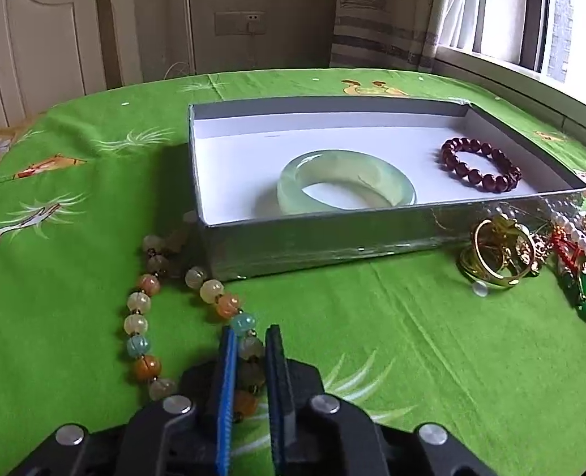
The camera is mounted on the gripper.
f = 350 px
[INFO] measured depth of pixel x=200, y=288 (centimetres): 15.0
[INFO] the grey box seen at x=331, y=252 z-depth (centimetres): 15.9
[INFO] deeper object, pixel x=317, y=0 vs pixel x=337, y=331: pixel x=317, y=0
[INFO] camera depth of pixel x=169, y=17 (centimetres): 92.6
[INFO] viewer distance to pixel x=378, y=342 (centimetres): 13.4
